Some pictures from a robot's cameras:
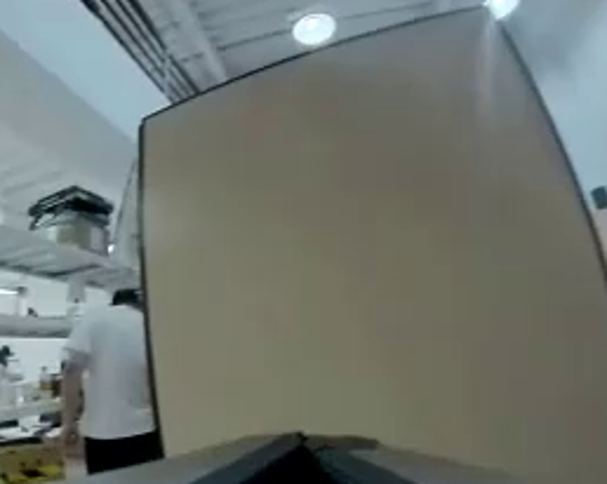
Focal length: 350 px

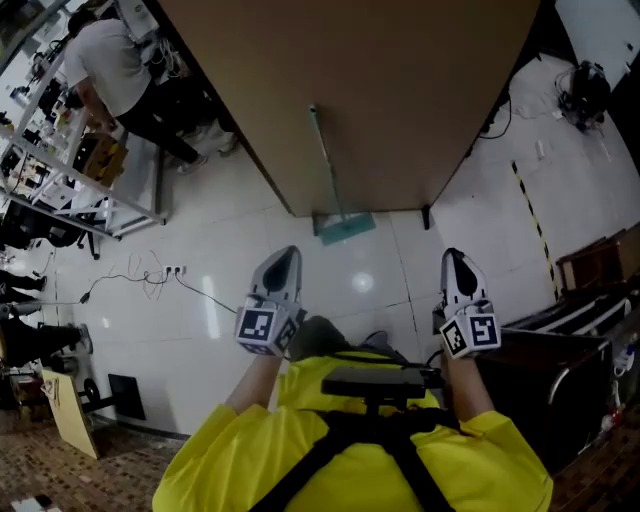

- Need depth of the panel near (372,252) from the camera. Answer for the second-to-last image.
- 607 mm
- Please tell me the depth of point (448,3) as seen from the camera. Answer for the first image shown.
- 4600 mm
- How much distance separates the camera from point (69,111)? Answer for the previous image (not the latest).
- 1634 mm
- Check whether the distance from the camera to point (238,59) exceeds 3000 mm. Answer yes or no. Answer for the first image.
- Yes
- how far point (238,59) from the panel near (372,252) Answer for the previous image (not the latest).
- 5686 mm
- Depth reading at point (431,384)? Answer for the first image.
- 527 mm
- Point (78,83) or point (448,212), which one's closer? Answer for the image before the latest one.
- Point (448,212)
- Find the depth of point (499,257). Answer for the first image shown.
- 537 mm
